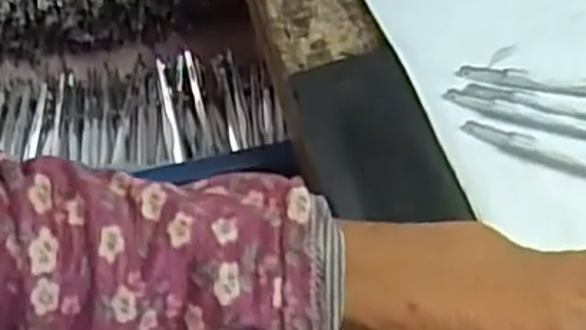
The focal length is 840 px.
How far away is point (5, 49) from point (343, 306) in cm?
43.0

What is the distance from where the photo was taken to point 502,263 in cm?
29.9

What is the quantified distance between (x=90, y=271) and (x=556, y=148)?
8.52 inches

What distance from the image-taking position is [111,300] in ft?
0.913

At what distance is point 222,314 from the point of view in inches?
11.12

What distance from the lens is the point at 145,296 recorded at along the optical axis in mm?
282

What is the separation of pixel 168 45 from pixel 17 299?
0.387 m

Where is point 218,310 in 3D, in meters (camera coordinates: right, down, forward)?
(-0.025, 0.048, 0.283)

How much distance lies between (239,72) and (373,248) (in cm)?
33.6

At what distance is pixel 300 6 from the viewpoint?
42.7cm

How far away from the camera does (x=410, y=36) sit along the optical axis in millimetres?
411

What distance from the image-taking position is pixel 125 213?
0.969 ft

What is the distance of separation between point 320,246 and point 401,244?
3.5cm

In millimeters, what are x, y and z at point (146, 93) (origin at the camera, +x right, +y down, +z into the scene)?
(-104, -51, 593)

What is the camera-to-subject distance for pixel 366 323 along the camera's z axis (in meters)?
0.288

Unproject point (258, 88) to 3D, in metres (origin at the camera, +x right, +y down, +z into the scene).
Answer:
(-0.025, -0.057, 0.616)

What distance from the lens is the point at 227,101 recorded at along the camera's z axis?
2.033 feet
